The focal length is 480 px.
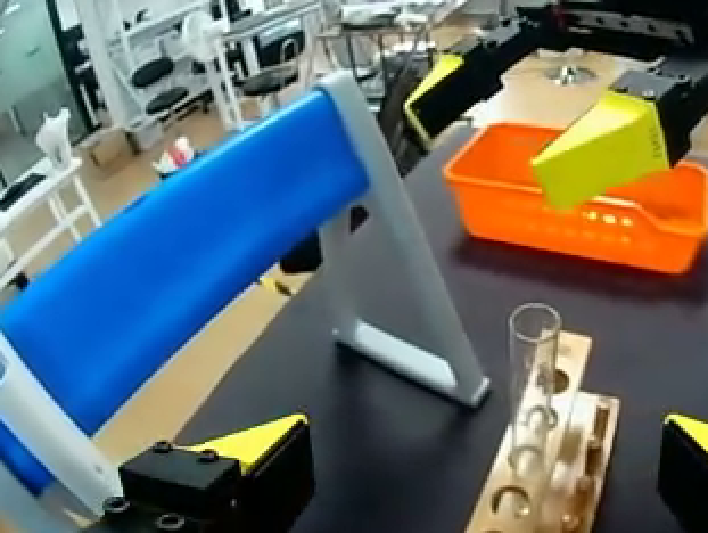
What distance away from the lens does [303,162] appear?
0.861 ft

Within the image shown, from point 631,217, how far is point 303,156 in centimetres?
32.7

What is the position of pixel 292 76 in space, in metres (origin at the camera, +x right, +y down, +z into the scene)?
(-0.357, -0.964, 2.366)

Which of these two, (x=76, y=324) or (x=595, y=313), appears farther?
(x=595, y=313)

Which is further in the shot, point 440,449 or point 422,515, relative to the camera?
point 440,449

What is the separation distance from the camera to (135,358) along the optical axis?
0.21 meters

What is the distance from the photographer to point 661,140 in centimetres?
11.3

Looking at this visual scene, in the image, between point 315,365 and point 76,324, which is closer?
point 76,324

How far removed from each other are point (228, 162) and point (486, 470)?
281mm

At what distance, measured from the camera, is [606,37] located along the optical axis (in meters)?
0.18

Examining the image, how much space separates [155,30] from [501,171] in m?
4.45

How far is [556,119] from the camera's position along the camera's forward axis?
2.42 meters

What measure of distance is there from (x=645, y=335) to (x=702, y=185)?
218mm

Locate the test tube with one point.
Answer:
(536, 372)

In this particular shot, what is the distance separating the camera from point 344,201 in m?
0.28

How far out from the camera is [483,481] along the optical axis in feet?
1.09

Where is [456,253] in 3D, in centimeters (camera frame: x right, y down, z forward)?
(11.7, -1.4, 54.3)

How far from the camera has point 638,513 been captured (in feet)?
0.88
